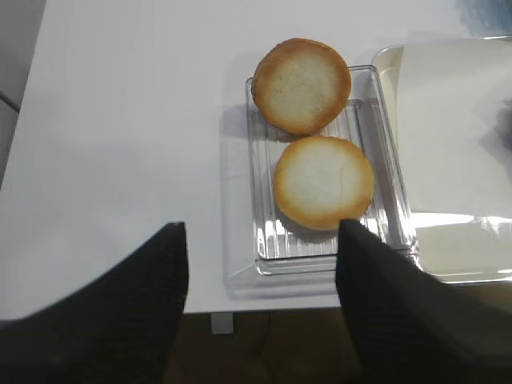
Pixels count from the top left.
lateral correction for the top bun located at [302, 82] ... Right
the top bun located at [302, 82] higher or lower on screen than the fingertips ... Higher
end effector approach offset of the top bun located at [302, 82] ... 0.29 m
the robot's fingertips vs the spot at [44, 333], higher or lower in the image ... Higher
